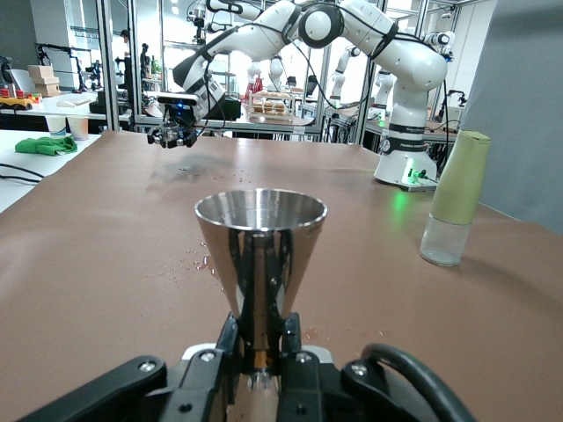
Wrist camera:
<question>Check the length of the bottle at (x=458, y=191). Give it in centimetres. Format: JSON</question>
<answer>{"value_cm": 23}</answer>
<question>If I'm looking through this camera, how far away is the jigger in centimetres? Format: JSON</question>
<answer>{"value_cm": 11}</answer>
